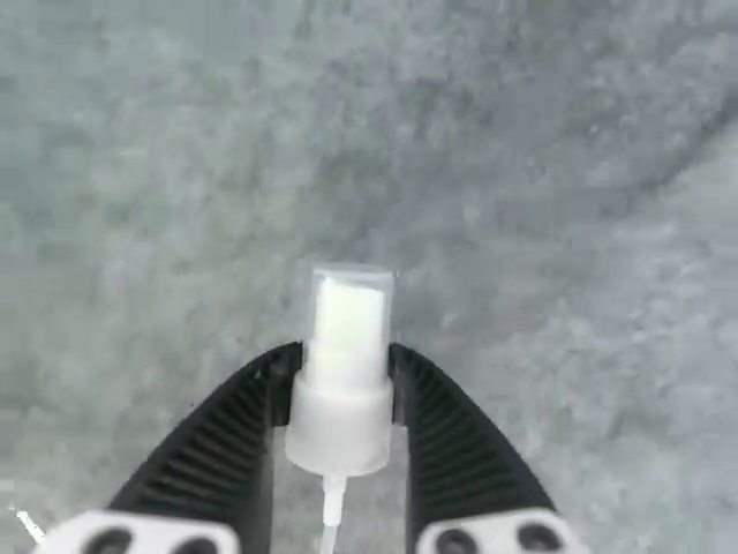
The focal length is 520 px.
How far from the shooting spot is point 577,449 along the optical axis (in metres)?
0.164

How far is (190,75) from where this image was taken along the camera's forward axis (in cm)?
12.6

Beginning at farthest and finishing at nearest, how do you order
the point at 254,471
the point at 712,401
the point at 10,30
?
1. the point at 712,401
2. the point at 10,30
3. the point at 254,471

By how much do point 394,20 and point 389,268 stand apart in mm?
62

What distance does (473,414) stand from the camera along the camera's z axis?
0.107 meters

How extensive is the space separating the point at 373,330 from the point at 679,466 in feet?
0.393

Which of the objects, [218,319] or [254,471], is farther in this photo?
[218,319]

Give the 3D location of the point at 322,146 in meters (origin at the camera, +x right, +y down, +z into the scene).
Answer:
(-0.014, -0.034, 0.133)

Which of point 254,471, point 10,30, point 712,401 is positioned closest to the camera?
point 254,471

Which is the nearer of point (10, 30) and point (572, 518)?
point (10, 30)

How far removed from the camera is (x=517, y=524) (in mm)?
78

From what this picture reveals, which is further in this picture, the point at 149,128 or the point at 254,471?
the point at 149,128

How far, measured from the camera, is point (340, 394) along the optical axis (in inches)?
4.66

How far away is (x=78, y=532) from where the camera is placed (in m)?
0.071

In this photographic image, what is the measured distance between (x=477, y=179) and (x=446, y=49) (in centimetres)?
3.3

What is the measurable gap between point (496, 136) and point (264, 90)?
0.060 m

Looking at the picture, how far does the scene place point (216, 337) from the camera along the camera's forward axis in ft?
0.476

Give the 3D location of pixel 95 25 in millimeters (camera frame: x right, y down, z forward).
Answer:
(-67, -59, 122)

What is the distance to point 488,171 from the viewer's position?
137 millimetres

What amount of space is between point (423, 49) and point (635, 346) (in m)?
0.104

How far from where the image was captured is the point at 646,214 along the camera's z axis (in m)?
0.144

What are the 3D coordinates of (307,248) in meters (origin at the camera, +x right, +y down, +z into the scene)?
(-0.019, -0.008, 0.140)

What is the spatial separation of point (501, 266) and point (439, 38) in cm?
6.1
